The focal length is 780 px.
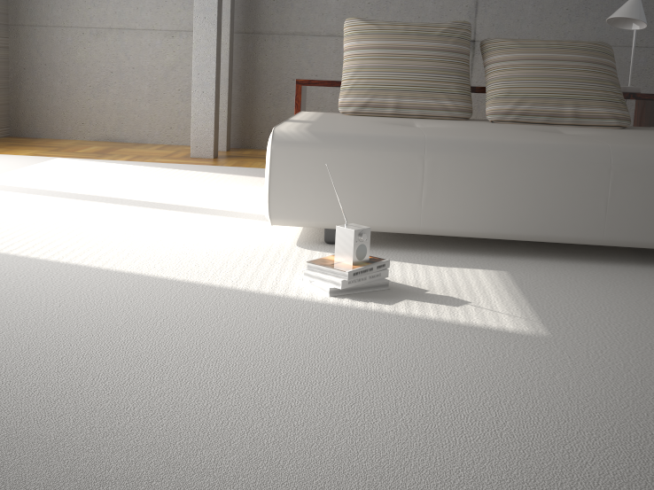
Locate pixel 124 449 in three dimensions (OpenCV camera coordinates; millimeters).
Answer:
(-417, 419, 1629)

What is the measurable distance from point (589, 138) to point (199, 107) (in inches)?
143

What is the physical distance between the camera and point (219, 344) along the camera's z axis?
2255 millimetres

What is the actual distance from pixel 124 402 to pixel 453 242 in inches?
87.7

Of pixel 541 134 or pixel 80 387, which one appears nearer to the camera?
pixel 80 387

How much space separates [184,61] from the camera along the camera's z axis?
728 cm

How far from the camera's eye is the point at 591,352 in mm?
2377

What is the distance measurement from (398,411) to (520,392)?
0.36m

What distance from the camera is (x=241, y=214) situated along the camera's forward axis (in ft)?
13.6

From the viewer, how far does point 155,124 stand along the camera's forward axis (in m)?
7.42

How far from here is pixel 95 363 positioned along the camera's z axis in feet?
6.76

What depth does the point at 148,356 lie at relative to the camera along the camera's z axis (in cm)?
213

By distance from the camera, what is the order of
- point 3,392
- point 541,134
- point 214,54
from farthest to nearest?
point 214,54
point 541,134
point 3,392

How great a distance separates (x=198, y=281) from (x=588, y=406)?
1.44m

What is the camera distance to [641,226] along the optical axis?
11.1 feet

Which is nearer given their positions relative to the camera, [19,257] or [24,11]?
[19,257]

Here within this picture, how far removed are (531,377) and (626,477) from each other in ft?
1.68

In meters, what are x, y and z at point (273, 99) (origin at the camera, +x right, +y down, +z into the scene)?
(-0.51, -1.37, 7.31)

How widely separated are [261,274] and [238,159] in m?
3.70

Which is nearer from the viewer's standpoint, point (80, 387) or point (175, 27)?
point (80, 387)

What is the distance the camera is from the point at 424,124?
4241 mm

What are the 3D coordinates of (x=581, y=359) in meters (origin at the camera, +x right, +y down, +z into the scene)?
(0.72, 0.32, 2.31)

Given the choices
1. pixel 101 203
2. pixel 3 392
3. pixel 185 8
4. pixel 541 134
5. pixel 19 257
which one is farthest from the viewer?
pixel 185 8
